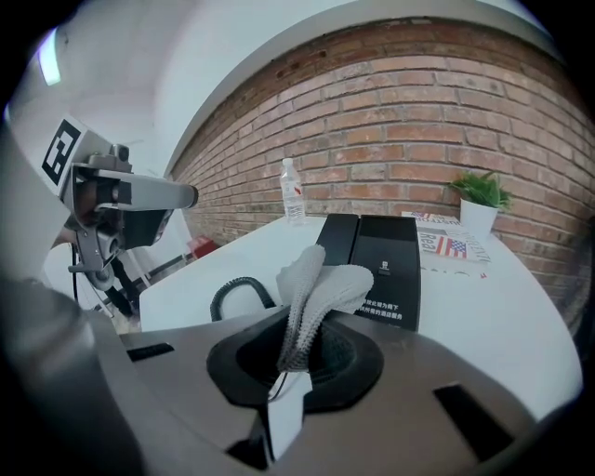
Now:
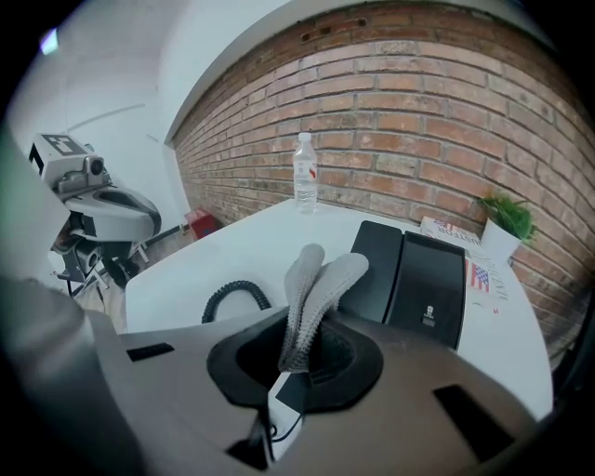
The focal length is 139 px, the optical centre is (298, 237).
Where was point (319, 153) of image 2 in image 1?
[302, 174]
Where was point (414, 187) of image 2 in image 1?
[387, 188]
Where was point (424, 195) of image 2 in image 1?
[398, 193]
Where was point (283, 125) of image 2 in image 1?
[270, 154]
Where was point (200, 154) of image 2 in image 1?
[199, 185]
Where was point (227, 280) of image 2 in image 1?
[231, 281]
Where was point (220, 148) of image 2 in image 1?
[217, 178]
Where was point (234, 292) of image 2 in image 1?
[238, 288]
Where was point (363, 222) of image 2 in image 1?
[329, 216]
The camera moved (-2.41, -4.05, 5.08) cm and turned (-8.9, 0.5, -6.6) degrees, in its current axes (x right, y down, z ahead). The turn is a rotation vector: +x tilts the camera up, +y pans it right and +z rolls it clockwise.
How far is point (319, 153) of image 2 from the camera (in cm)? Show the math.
Same point in image 1: (302, 174)
Lens distortion: too large to triangulate
Depth: about 43.4 cm
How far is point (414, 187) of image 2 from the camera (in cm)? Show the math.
Same point in image 1: (387, 188)
Lens distortion: too large to triangulate
Depth: about 30.9 cm
